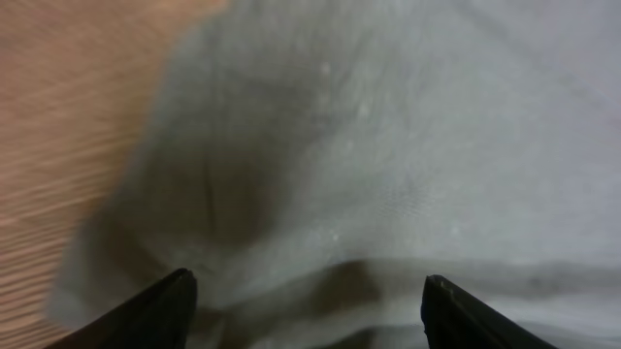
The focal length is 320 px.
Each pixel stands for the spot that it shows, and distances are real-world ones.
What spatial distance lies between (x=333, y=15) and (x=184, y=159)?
0.287 feet

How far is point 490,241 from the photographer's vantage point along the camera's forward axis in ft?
0.475

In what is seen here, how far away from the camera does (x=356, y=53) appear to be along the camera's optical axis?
136 millimetres

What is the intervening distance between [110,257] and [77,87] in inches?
2.77

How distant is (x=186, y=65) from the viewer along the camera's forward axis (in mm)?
129

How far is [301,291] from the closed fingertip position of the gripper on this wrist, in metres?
0.046

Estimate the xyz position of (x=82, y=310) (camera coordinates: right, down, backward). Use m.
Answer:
(-0.095, 0.056, -0.129)

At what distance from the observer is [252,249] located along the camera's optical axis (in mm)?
135

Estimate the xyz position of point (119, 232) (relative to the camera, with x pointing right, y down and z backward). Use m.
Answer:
(-0.079, 0.024, -0.130)

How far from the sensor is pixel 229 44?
131 millimetres

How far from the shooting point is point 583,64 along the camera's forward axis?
0.477 ft

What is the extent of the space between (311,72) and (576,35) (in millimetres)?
125

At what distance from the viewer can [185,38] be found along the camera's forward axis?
129 millimetres

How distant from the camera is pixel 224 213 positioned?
0.437 feet

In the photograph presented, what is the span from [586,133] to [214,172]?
17.2 cm

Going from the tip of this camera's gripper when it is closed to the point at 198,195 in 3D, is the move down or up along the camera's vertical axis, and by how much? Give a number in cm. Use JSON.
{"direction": "up", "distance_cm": 2.5}

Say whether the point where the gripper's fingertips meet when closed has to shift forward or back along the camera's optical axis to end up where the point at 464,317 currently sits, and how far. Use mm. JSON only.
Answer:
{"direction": "back", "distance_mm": 24}

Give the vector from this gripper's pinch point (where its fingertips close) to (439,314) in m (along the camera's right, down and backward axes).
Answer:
(0.035, 0.004, 0.011)

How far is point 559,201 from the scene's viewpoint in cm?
14.7

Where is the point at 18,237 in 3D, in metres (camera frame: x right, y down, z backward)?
(-0.118, 0.025, -0.126)

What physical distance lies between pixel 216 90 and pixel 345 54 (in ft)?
0.186

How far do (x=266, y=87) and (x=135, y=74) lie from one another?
53 mm
